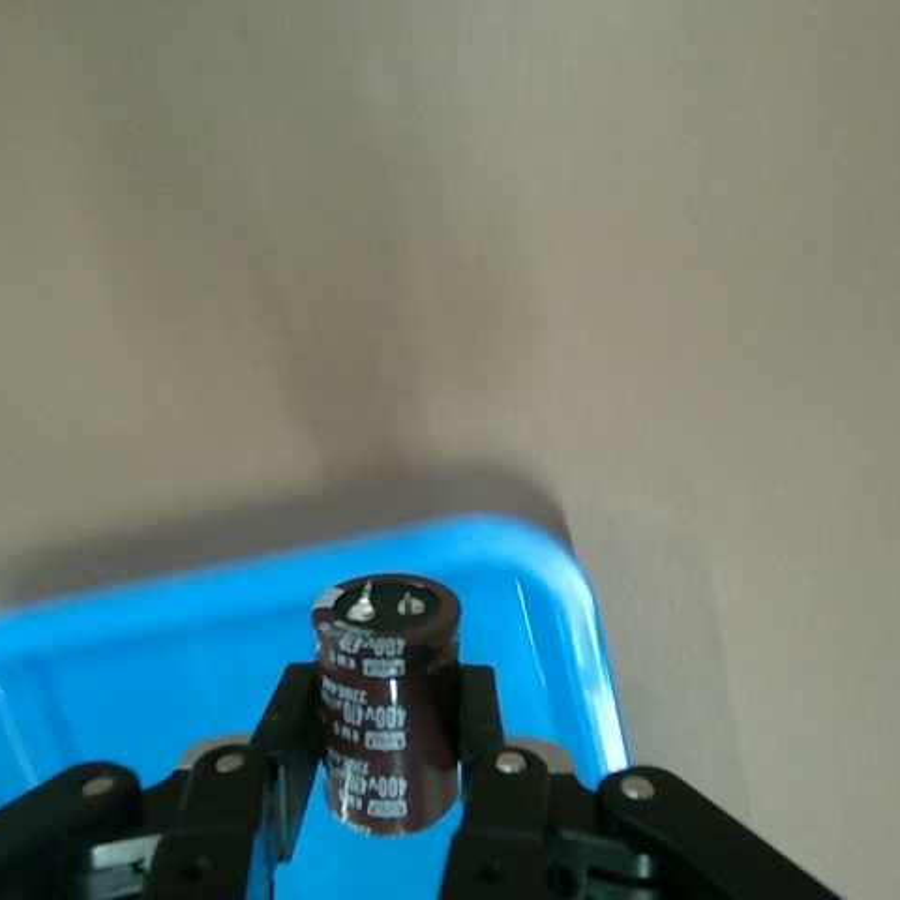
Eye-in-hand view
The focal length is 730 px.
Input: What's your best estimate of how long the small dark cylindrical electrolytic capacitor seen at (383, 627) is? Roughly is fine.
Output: Approximately 5 centimeters
